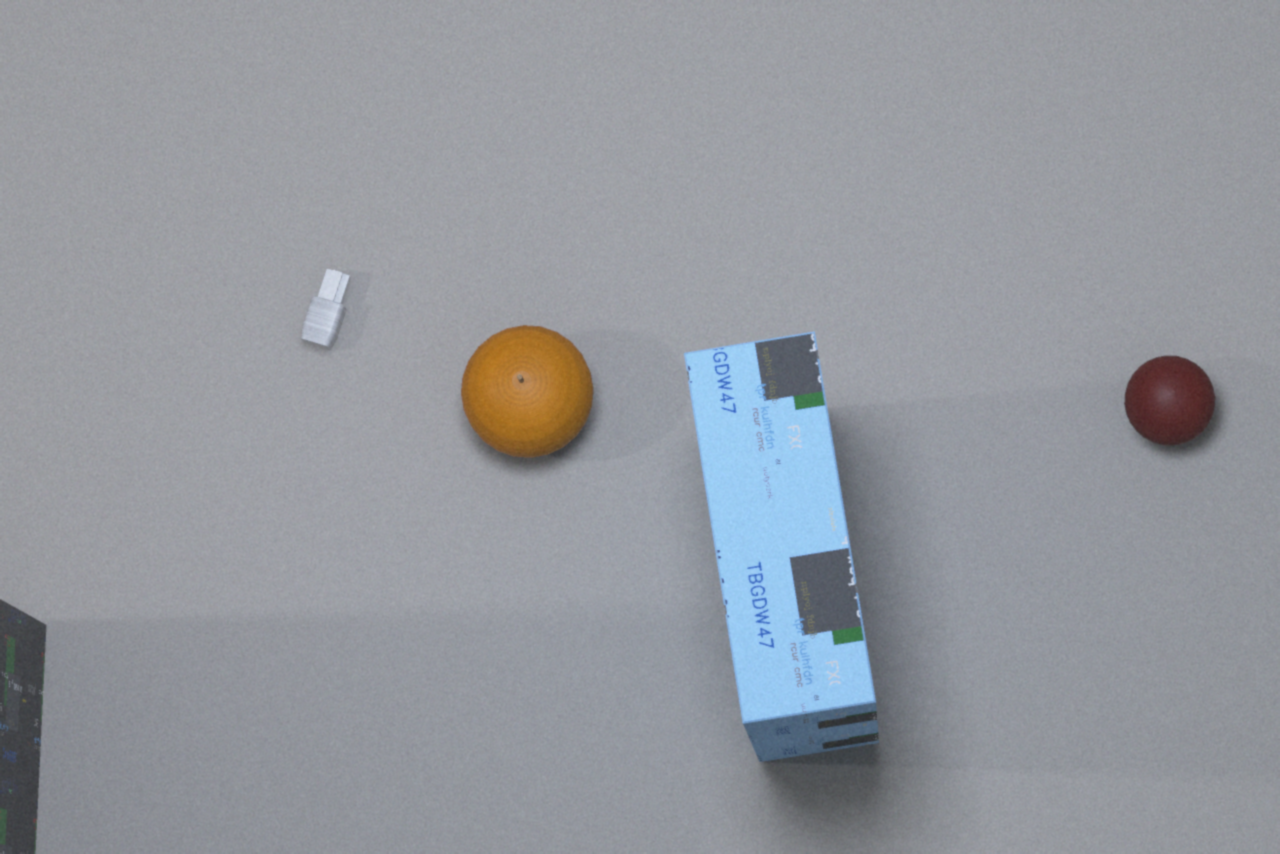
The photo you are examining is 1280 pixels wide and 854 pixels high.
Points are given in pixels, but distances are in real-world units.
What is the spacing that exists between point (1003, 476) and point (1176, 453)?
83mm

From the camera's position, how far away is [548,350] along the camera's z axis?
1900 mm

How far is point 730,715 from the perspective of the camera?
6.297 feet

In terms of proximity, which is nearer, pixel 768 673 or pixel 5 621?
pixel 768 673

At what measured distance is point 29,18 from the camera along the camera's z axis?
78.72 inches

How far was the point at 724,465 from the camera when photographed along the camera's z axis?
5.708 ft

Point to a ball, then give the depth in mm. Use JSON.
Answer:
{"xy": [1169, 400], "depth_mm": 1888}

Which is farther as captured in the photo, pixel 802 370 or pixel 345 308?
pixel 345 308

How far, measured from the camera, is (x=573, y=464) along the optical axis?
6.379ft

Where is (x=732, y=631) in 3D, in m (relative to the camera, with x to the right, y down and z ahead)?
(0.040, 0.088, 1.728)

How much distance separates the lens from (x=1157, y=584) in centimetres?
191.6

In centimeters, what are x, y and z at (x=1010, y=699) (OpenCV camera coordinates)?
(17.6, 12.9, 191.2)

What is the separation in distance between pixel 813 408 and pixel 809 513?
4.6 cm

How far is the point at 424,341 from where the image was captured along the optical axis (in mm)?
1959

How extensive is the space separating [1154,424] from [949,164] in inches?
6.62

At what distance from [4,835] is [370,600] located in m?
0.210

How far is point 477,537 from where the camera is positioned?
1.942m
